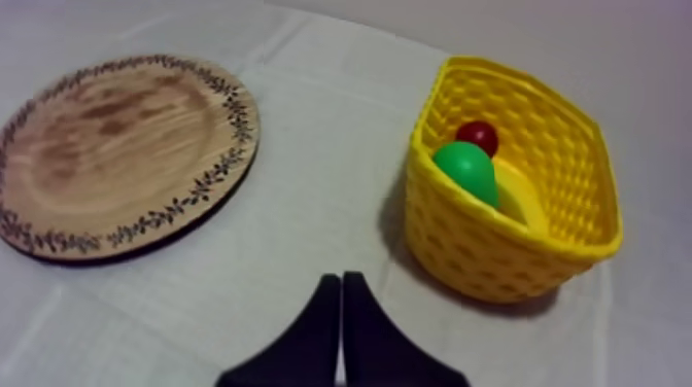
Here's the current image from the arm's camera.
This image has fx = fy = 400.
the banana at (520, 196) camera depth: 39.6 cm.
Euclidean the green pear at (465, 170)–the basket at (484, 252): 9.4 cm.
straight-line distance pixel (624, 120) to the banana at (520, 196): 35.6 cm.
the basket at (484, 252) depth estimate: 25.8 cm.
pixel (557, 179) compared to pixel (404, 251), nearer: Pixel (404, 251).
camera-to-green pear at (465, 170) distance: 33.1 cm.
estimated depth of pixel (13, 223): 24.5 cm.
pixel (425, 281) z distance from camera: 31.2 cm.
